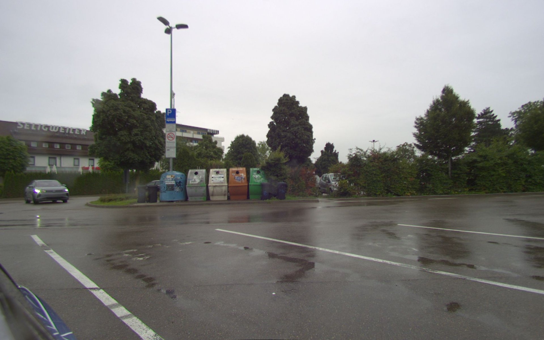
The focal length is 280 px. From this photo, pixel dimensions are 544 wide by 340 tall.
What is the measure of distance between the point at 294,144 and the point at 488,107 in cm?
5186

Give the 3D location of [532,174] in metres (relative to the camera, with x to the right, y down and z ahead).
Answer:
(16.12, 0.35, 17.22)

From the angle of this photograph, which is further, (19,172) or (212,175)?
(19,172)

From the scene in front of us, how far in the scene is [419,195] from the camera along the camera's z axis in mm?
16670

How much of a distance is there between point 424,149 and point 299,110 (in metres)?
8.48

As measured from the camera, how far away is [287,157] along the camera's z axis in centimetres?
1593

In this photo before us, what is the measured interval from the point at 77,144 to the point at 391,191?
59.6m

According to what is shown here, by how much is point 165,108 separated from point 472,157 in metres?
18.9

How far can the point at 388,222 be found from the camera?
16.3 m

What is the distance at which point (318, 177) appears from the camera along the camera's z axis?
58.0ft

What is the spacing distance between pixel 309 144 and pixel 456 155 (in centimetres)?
882

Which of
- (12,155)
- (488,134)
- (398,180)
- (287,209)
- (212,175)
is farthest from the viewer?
(488,134)

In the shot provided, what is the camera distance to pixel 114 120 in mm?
16588

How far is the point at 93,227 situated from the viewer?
8.50 m

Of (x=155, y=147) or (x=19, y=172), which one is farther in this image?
(x=19, y=172)

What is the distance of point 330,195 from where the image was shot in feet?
56.1

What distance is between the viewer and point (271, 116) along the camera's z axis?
2028 cm

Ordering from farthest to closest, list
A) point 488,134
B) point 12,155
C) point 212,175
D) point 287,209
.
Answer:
point 488,134, point 12,155, point 212,175, point 287,209

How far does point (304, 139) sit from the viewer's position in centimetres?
1853

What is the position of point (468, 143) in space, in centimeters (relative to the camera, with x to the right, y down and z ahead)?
(1192, -148, 1680)

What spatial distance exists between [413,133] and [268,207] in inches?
466

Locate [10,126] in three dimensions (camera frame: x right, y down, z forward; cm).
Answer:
(-4662, -750, 5131)

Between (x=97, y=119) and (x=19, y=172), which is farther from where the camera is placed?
(x=19, y=172)
